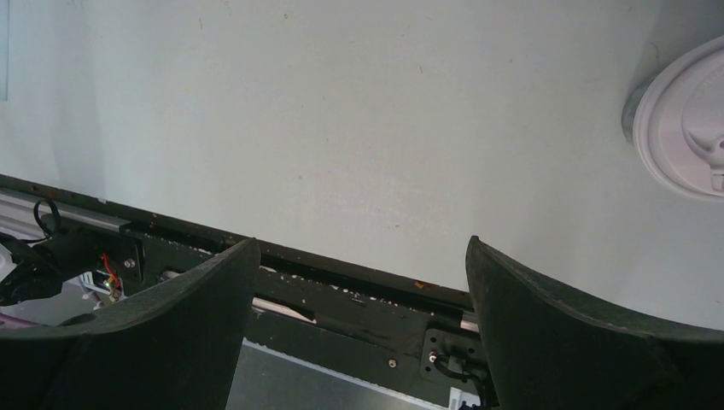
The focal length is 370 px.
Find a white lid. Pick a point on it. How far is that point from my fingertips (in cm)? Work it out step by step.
Where the fingertips would meet: pixel (361, 247), depth: about 14.9 cm
White lid: pixel (680, 113), depth: about 19.5 cm
Ahead = object depth - fingertip depth = 19.5 - 14.9 = 4.6 cm
Right of the fingertips: about 17.0 cm
Down from the fingertips: about -6.6 cm
Distance = sqrt(ahead^2 + right^2 + down^2) = sqrt(4.6^2 + 17.0^2 + (-6.6)^2) = 18.8 cm
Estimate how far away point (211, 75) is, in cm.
40.6
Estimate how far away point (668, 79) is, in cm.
19.9
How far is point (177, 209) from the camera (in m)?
0.482
